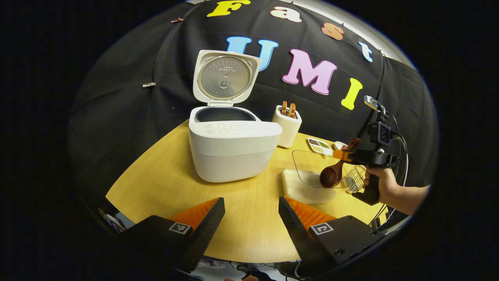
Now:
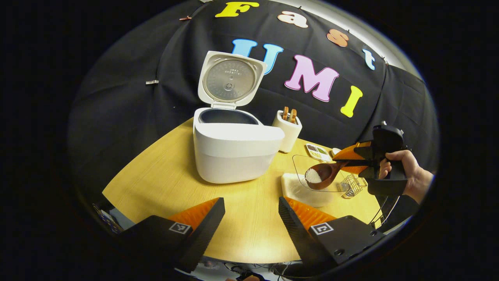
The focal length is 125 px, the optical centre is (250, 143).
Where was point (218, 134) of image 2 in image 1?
[214, 132]
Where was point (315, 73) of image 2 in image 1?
[313, 66]
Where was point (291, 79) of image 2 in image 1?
[288, 73]
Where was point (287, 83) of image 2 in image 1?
[284, 78]
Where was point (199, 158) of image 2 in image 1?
[196, 158]
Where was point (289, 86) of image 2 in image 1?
[287, 80]
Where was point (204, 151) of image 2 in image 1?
[200, 150]
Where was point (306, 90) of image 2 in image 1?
[305, 84]
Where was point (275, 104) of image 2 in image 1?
[274, 99]
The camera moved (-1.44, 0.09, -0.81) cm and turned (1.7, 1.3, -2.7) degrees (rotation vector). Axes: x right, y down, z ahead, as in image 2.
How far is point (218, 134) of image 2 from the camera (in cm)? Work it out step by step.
In image 1: (214, 132)
Lens distortion: small
Corrected for the turn = (214, 132) rotated by (-1.7, -1.3, 2.7) degrees = (211, 134)
Parallax in x = 211 - 218 = -7 px, too small to triangulate
Depth: about 24.1 cm
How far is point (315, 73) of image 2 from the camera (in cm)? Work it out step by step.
In image 1: (313, 66)
Lens distortion: too large to triangulate
Depth: about 62.5 cm
